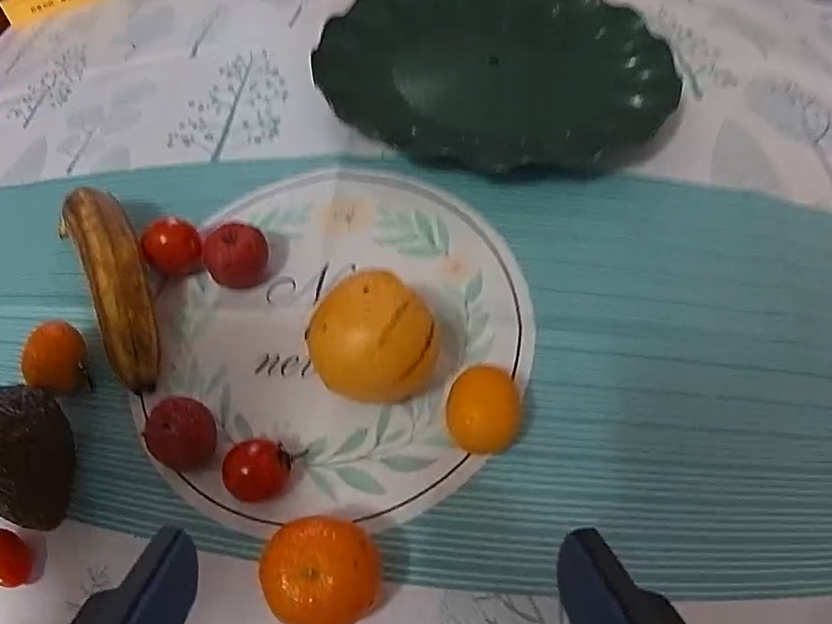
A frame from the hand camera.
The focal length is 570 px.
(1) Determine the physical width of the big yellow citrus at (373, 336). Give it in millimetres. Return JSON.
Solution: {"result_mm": 55}
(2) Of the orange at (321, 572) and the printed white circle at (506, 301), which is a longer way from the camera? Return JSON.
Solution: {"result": "printed white circle"}
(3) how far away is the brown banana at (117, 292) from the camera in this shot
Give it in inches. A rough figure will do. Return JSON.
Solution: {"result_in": 10}
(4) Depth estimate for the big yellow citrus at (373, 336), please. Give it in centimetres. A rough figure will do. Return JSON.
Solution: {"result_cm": 21}
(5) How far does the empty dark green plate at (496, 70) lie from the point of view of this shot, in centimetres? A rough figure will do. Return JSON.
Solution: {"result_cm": 32}
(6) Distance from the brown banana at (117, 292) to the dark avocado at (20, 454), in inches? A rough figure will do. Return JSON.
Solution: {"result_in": 4}
